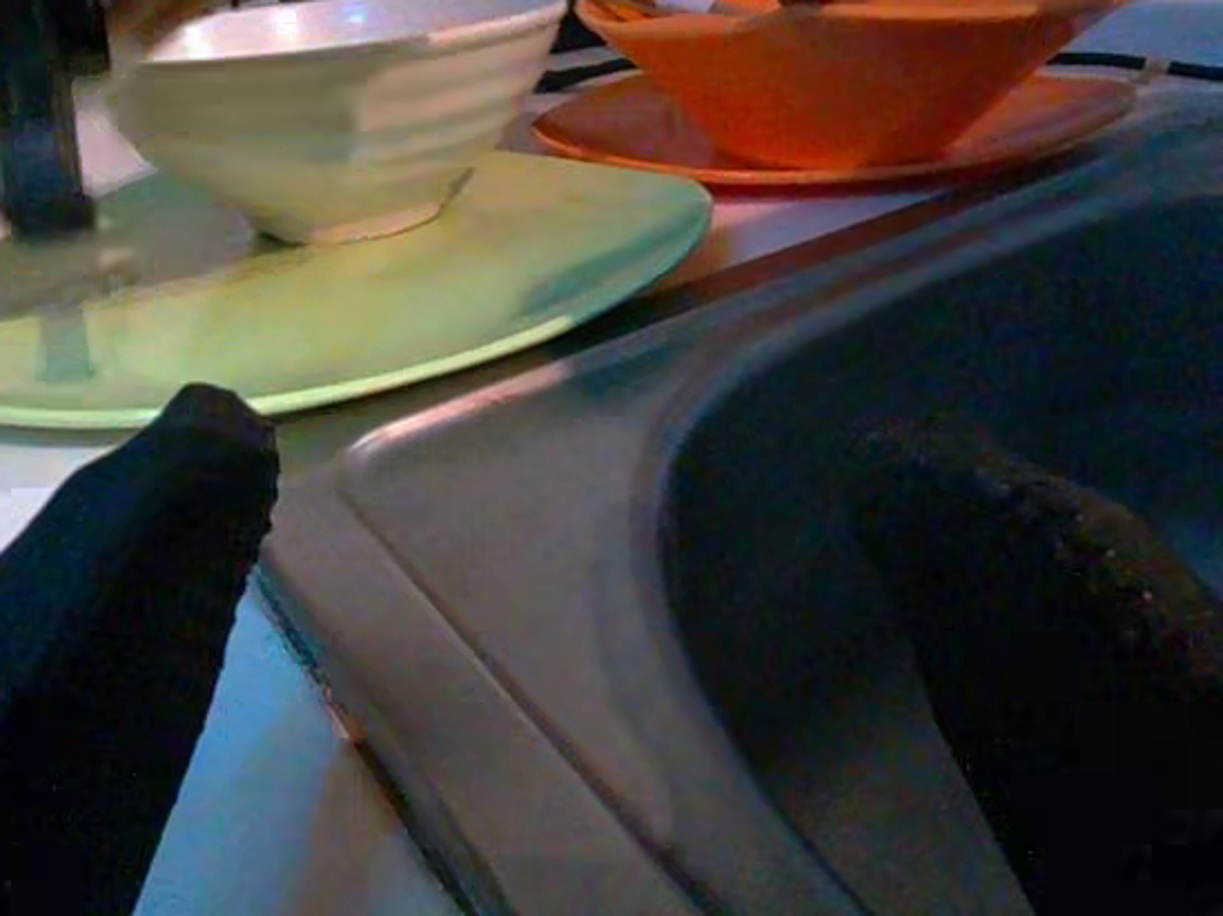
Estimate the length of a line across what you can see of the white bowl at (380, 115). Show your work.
True size ≈ 11.2 cm
Edges: (131, 138), (519, 103)
Size in the image = √((519 - 131)² + (138 - 103)²) = 390 px
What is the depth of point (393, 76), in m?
0.231
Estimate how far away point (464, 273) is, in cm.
24.0
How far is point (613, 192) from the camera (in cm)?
28.2
